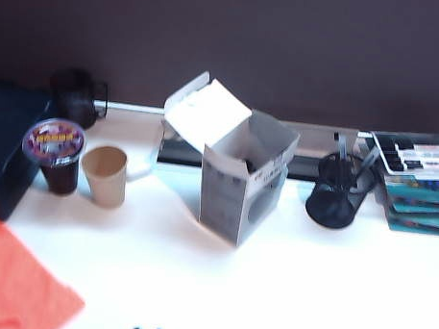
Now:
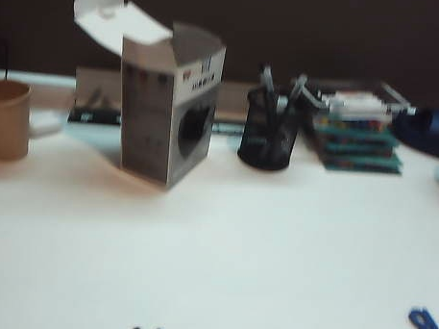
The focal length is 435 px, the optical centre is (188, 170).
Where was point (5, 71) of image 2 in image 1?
[105, 103]
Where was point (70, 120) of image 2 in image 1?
[158, 161]
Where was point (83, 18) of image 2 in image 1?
[171, 113]
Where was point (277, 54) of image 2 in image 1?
[359, 98]
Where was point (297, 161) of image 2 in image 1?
[363, 215]
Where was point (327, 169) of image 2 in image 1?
[391, 227]
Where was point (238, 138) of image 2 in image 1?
[309, 186]
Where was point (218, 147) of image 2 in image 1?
[288, 196]
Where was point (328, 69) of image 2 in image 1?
[412, 112]
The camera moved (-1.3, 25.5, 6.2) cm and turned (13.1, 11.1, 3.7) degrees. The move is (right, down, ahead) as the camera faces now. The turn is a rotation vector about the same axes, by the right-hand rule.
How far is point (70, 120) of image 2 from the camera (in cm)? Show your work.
Same point in image 1: (158, 161)
Lens distortion: small
Without the rotation = (158, 161) rotated by (-13.1, -11.1, -3.7) degrees = (72, 268)
Parallax in y = 268 - 120 = 148 px
Pixels from centre = 268 - 170 = 98 px
Depth = (focal length * move down - pixels from centre * move ahead) / parallax = (435 * 25.5 - 98 * 6.2) / 148 = (11092.5 - 607.6) / 148 = 10484.9 / 148 = 70.8 cm
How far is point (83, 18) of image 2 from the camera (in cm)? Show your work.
Same point in image 1: (171, 113)
Lens distortion: small
Without the rotation = (171, 113) rotated by (-13.1, -11.1, -3.7) degrees = (84, 217)
Parallax in y = 217 - 18 = 199 px
Pixels from centre = 217 - 170 = 47 px
Depth = (focal length * move down - pixels from centre * move ahead) / parallax = (435 * 25.5 - 47 * 6.2) / 199 = (11092.5 - 291.4) / 199 = 10801.1 / 199 = 54.3 cm
